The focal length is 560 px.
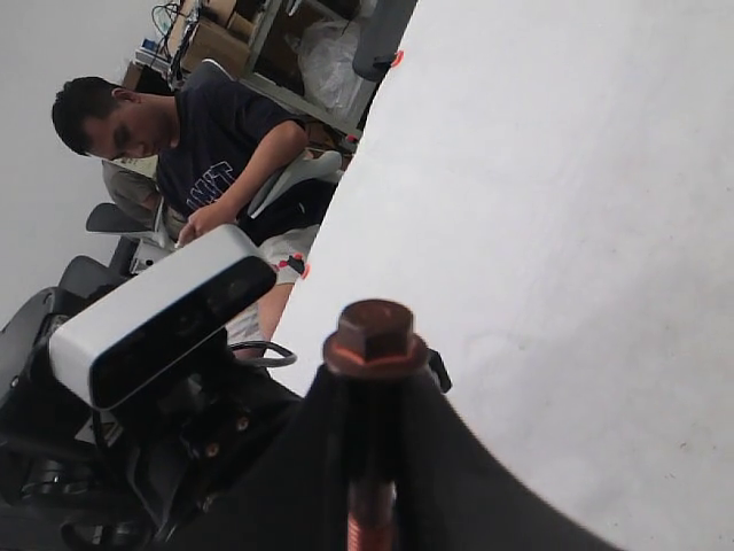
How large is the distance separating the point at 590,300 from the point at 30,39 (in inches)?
151.16

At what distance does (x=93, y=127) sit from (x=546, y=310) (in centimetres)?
137.2

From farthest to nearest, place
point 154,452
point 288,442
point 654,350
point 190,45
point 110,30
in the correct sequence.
1. point 110,30
2. point 190,45
3. point 654,350
4. point 154,452
5. point 288,442

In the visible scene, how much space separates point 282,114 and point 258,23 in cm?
102.7

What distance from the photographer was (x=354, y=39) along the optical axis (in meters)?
2.49

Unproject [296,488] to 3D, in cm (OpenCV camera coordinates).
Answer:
(-1.0, 3.0, 7.3)

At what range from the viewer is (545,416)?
0.33 m

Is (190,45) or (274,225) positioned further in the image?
(190,45)

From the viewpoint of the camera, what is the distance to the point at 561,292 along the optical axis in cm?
35.1

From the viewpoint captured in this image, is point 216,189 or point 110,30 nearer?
point 216,189

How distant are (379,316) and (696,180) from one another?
0.26m

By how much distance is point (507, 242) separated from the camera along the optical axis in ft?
1.35

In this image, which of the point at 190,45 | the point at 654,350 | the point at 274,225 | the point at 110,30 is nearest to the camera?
the point at 654,350

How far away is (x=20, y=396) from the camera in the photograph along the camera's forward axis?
0.587 feet

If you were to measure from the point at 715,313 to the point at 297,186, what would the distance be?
130.2 centimetres

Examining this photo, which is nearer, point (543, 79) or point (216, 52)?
point (543, 79)

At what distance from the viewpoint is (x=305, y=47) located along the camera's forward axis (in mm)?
2705

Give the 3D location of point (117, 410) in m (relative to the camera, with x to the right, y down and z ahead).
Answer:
(-0.078, 0.048, 0.174)

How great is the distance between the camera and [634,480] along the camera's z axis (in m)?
0.27

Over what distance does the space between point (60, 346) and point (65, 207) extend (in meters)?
3.77

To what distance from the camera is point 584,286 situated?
33.7 centimetres

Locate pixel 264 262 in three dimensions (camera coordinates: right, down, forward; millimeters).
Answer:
(-32, 3, 164)

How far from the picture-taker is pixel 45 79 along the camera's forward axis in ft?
10.95
